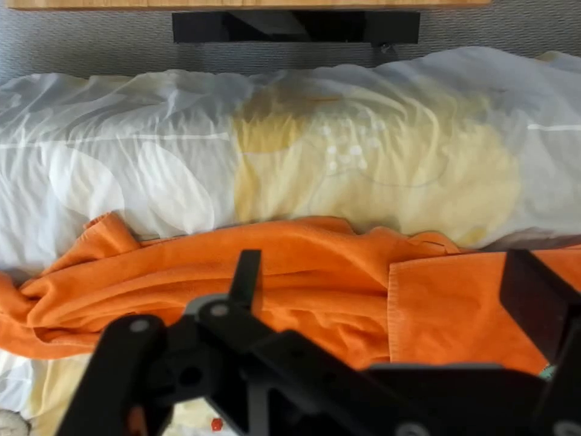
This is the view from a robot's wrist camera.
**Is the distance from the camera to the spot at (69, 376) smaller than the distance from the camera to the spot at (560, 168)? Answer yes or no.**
no

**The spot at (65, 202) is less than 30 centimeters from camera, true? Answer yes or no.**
no

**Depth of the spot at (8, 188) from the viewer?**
~69.9 centimeters

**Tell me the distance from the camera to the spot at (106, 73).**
~134.9 centimeters

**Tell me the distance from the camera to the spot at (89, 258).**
~70.3 centimeters

